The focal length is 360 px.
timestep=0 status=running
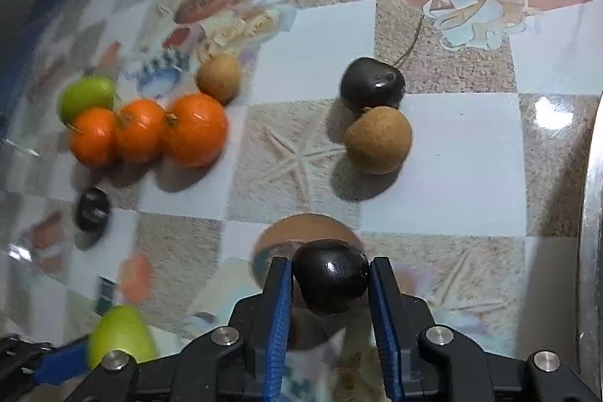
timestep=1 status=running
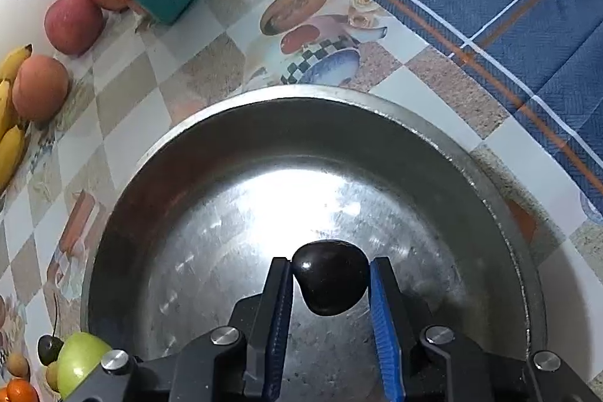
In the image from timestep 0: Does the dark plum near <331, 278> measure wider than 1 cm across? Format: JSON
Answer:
{"result": true}
